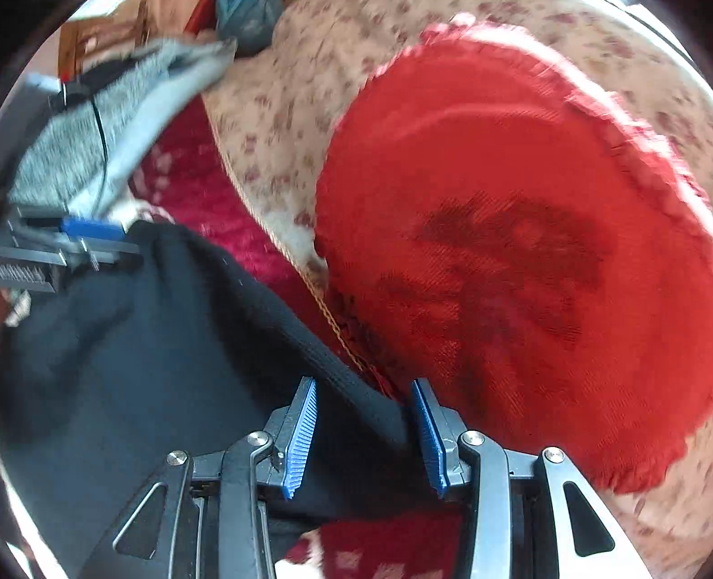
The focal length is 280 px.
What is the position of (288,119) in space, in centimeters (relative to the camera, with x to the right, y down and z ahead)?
(-10.5, -26.7, 36.7)

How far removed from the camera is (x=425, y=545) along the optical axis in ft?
0.391

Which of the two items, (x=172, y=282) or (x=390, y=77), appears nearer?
(x=390, y=77)

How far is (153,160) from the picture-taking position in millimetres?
279

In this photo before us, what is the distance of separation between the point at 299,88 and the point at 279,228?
24.9 cm

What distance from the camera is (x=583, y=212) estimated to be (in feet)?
0.305

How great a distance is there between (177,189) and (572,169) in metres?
0.394

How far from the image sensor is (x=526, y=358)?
12.3 centimetres

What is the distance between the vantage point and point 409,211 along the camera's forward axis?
0.153 meters

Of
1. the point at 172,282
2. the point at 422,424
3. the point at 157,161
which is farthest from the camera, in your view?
the point at 157,161

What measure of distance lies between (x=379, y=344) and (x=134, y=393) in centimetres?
17.2

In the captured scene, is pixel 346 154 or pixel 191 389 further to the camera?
pixel 346 154

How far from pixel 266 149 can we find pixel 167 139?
0.522 ft

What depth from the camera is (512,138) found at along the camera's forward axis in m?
0.108

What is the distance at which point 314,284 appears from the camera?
0.862ft

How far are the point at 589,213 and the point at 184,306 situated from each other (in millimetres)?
243

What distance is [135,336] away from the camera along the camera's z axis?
0.142 meters

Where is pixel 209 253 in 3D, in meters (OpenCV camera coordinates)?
(-0.106, -0.028, 0.181)

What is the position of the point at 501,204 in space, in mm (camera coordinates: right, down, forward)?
(70, -43, 118)

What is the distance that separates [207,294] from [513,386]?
0.201m

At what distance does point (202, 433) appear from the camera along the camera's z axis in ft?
0.403

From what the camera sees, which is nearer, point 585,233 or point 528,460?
point 528,460

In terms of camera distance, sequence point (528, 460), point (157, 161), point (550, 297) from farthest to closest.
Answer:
point (157, 161)
point (550, 297)
point (528, 460)
